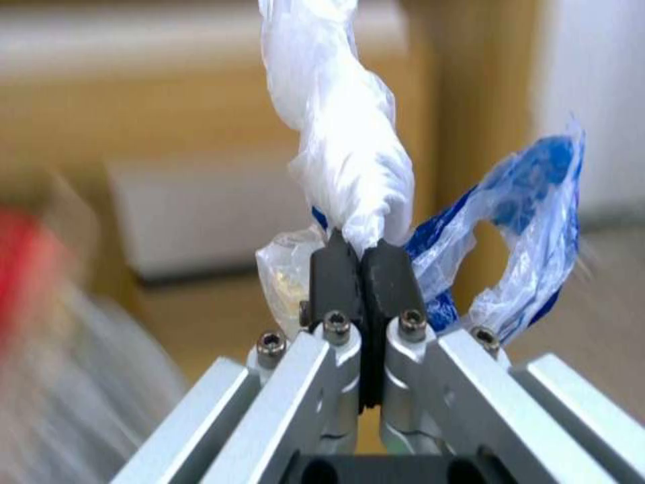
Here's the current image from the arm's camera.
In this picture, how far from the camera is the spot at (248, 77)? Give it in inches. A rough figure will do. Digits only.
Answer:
14
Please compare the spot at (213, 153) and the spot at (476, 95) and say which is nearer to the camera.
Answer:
spot at (213, 153)
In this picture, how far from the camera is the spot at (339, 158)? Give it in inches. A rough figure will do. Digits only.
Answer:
6
